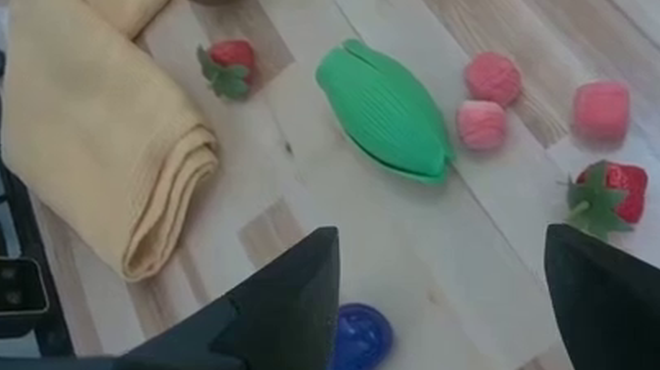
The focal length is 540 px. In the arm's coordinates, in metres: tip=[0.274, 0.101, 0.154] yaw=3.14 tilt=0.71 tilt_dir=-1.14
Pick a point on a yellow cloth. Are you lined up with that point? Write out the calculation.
Yellow cloth: pixel (97, 69)
Spot straight below the gripper: (532, 279)
Error right in the picture: about -0.291 m
Error up in the picture: about 0.151 m
Picture right, in the arm's axes = (cos(yaw), sin(yaw)) = (cos(3.14), sin(3.14)) = (-1.000, 0.002)
Picture up, in the arm's axes = (-sin(yaw), cos(yaw)) = (-0.002, -1.000)
Move = error right * picture right + error up * picture up = -0.291 * (-1.000, 0.002) + 0.151 * (-0.002, -1.000) = (0.291, -0.152) m
New position = tip + move = (0.274, 0.101) + (0.291, -0.152) = (0.565, -0.051) m
Distance to move = sqrt(0.291^2 + (-0.152)^2) = 0.328 m
Lined up (within 0.02 m)? 0.328 >= 0.02, so no
